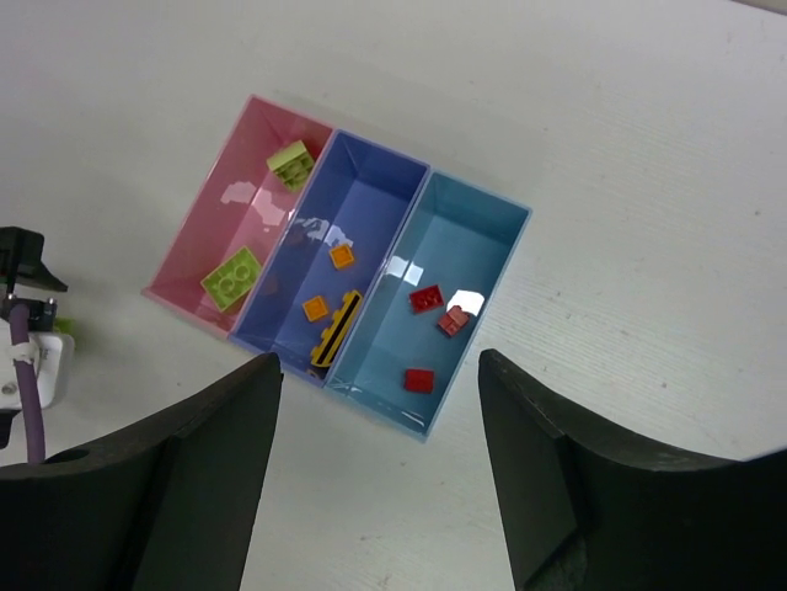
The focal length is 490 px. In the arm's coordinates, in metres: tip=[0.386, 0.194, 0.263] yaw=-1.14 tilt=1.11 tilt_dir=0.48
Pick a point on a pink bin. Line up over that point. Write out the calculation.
Pink bin: pixel (241, 208)
Spot straight below the gripper: (422, 391)
Error right in the image ≈ -0.147 m
Error up in the image ≈ 0.151 m
Image right, in the arm's axes = (cos(yaw), sin(yaw)) = (cos(-1.14), sin(-1.14)) = (0.418, -0.909)
Image up, in the arm's axes = (-sin(yaw), cos(yaw)) = (0.909, 0.418)
Move = error right · image right + error up · image up = -0.147 · (0.418, -0.909) + 0.151 · (0.909, 0.418) = (0.076, 0.197) m
Goal = tip + move = (0.386, 0.194) + (0.076, 0.197) = (0.462, 0.391) m
Length of the move = √(0.076² + 0.197²) = 0.211 m
Lined up to begin with (within 0.02 m)? 0.211 ≥ 0.02, so no
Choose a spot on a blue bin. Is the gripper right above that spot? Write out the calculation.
Blue bin: pixel (458, 240)
Spot straight below the gripper: (422, 391)
Error right in the image ≈ 0.030 m
Error up in the image ≈ 0.118 m
Image right, in the arm's axes = (cos(yaw), sin(yaw)) = (cos(-1.14), sin(-1.14)) = (0.418, -0.909)
Image up, in the arm's axes = (-sin(yaw), cos(yaw)) = (0.909, 0.418)
Move = error right · image right + error up · image up = 0.030 · (0.418, -0.909) + 0.118 · (0.909, 0.418) = (0.120, 0.022) m
Goal = tip + move = (0.386, 0.194) + (0.120, 0.022) = (0.506, 0.216) m
Length of the move = √(0.120² + 0.022²) = 0.122 m
Lined up (within 0.02 m)? 0.122 ≥ 0.02, so no
